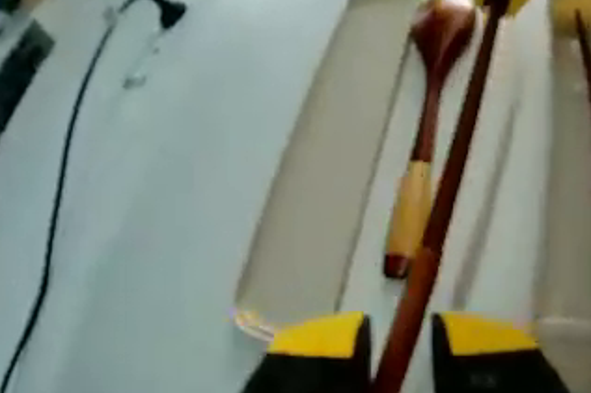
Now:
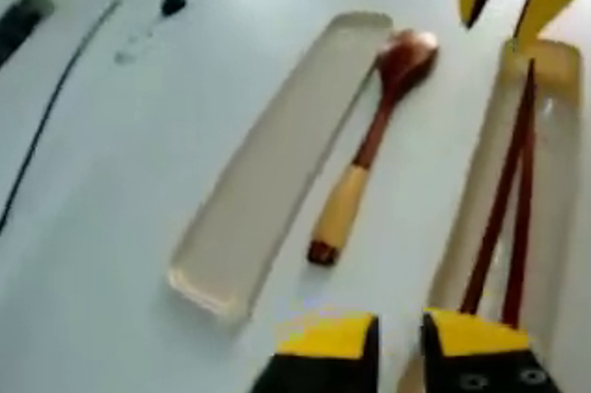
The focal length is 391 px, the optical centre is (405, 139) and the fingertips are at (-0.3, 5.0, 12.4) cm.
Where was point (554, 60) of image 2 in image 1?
out of view
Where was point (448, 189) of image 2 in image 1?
[522, 170]
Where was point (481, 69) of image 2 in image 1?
[528, 28]
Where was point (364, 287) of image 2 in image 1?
[451, 296]
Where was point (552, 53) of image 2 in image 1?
out of view
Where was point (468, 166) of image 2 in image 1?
[539, 140]
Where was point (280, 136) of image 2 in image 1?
[323, 139]
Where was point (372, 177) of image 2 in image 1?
[435, 170]
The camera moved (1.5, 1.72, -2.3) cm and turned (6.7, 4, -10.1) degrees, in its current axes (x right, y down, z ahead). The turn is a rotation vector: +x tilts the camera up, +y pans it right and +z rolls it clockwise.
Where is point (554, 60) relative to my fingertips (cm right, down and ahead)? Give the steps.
Same point in image 1: out of view, so can't triangulate
Depth ≈ 24.0 cm
Right of the camera ≈ 9.8 cm
Down from the camera ≈ -5.2 cm
From the fingertips = (right, down, depth) − fingertips = (9.8, -5.2, 24.0) − (-0.3, 5.0, 12.4) = (10.1, -10.2, 11.6) cm
Between the fingers? no
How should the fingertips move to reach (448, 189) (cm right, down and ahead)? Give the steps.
Same point in image 1: (522, 170)
Lens distortion: small
With the camera's turn undone = (522, 170) rotated by (-6.7, -4, 10.1) degrees = (484, 233)
Parallax in y = 233 − 189 = 44 px
Pixels from centre = 233 − 139 = 94 px
Depth = (focal length × move down − pixels from centre × move ahead) / parallax = (391 × 1.72 − 94 × (-2.3)) / 44 = (672.52 − (-216.2)) / 44 = 888.72 / 44 = 20.2 cm
Right of the camera = (x − centre x) × depth / focal length = (448 − 405) × 20.2 / 391 = 2.2 cm
Down from the camera = (y − centre y) × depth / focal length = (189 − 139) × 20.2 / 391 = 2.6 cm
From the fingertips = (right, down, depth) − fingertips = (2.2, 2.6, 20.2) − (-0.3, 5.0, 12.4) = (2.5, -2.4, 7.8) cm
Between the fingers? no
